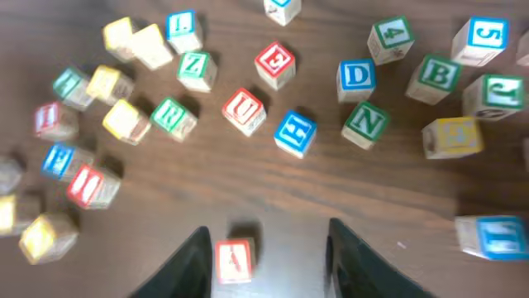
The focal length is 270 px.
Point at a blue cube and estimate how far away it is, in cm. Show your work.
Position in the image: (294, 135)
Edge pixels: (279, 125), (311, 143)
Span in the image = √((311 − 279)² + (143 − 125)²) = 37 px
Actual span ≈ 3.3 cm
Depth = focal length × actual span / span in the image = 270 × 3.3 / 37 = 24.1 cm
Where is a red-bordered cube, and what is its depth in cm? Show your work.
Position in the image: (243, 110)
Edge pixels: (230, 98), (259, 124)
Span in the image = √((259 − 230)² + (124 − 98)²) = 39 px
Actual span ≈ 3.9 cm
Depth = focal length × actual span / span in the image = 270 × 3.9 / 39 = 27.0 cm
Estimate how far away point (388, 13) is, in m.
0.29
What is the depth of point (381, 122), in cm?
23.5
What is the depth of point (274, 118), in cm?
28.3
